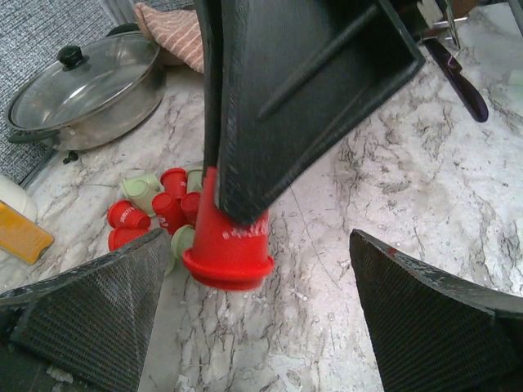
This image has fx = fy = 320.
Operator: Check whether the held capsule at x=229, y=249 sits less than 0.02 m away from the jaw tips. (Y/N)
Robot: N
